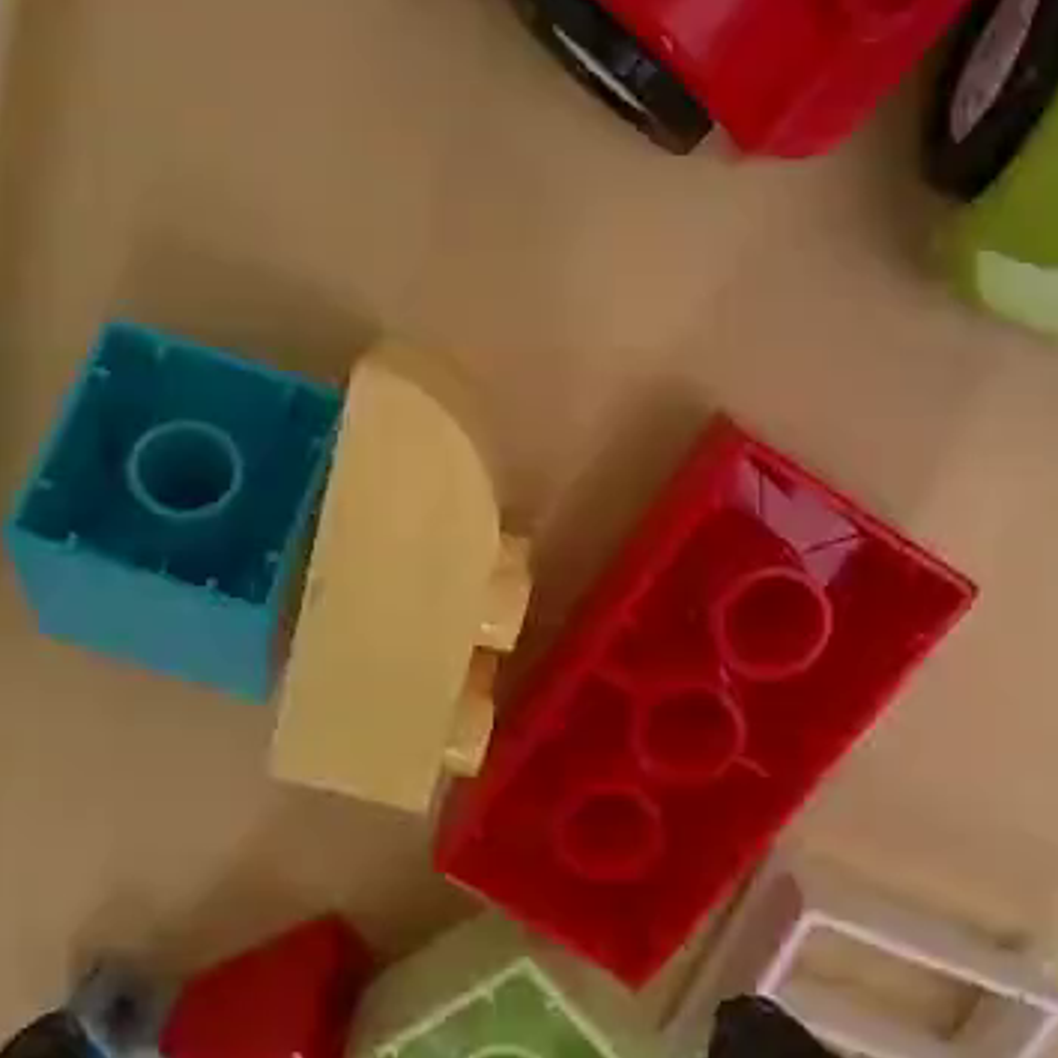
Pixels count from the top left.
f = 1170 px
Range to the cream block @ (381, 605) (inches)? 5 inches
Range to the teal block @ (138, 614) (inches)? 5 inches
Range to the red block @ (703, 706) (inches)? 6 inches
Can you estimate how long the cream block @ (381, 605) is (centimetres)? 5 centimetres
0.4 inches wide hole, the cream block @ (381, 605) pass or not no
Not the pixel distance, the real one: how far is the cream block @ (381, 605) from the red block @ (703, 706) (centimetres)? 4 centimetres
